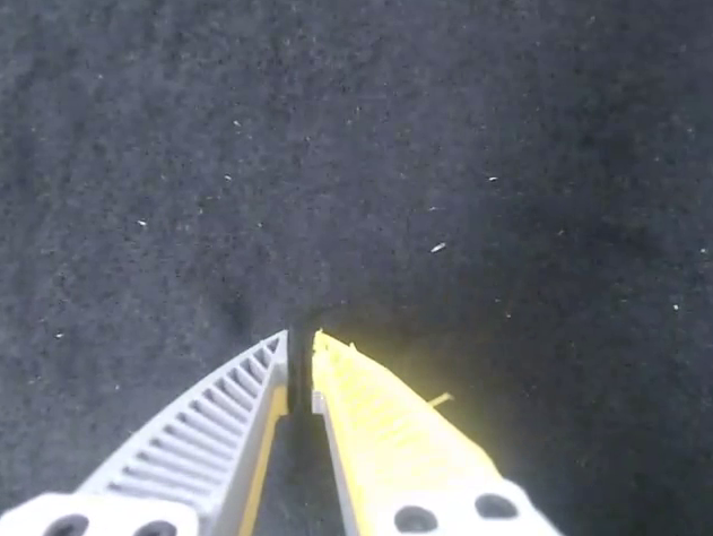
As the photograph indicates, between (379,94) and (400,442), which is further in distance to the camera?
(379,94)

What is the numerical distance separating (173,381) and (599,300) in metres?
0.113

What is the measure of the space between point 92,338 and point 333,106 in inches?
3.47

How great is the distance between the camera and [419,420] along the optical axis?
0.310ft

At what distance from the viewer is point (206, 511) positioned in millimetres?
73

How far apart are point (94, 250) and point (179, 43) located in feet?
0.196

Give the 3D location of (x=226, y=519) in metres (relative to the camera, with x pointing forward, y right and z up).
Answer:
(0.076, -0.019, -0.037)

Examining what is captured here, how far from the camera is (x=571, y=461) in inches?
5.27

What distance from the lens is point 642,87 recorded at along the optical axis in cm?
13.9

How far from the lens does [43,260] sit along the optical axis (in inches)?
5.26

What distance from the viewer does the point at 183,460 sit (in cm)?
8.2

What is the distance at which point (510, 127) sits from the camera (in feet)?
0.454

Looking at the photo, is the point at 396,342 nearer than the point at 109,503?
No

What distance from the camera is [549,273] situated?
13.6 cm

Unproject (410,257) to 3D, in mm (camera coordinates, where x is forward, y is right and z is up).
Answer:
(136, 14, 3)

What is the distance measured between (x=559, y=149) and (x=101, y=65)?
12.5cm

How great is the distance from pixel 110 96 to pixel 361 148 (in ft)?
0.225

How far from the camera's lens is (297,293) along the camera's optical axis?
0.135 metres

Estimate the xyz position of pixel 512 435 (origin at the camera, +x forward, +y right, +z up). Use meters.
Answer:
(0.134, 0.040, -0.043)

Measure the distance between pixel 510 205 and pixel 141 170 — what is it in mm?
98
